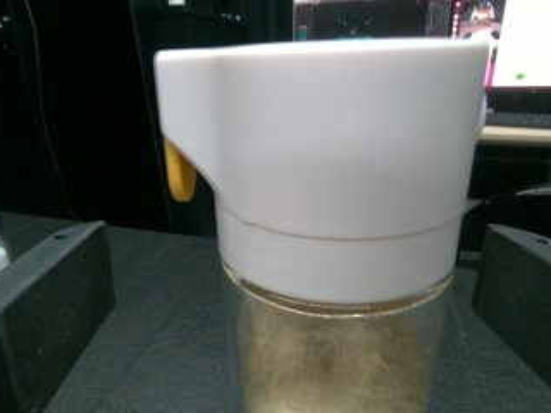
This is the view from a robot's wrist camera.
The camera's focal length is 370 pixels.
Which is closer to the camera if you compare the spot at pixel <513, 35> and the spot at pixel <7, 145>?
the spot at pixel <7, 145>
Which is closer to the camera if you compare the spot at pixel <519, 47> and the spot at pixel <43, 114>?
the spot at pixel <43, 114>
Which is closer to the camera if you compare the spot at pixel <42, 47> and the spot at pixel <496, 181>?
the spot at pixel <42, 47>
